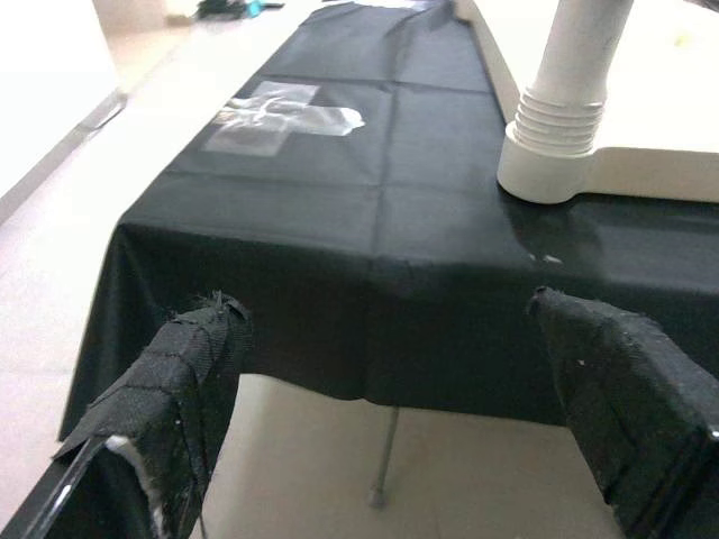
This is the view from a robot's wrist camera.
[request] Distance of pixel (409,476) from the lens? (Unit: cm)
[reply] Roughly 85 cm from the viewpoint.
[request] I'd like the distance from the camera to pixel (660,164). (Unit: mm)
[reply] 274 mm.
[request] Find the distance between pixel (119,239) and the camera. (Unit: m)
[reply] 0.27 m, roughly.
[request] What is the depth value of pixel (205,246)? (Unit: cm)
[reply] The camera is 26 cm from pixel (205,246).
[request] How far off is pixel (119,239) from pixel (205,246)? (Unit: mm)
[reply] approx 53 mm
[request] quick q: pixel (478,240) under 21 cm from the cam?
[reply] nope
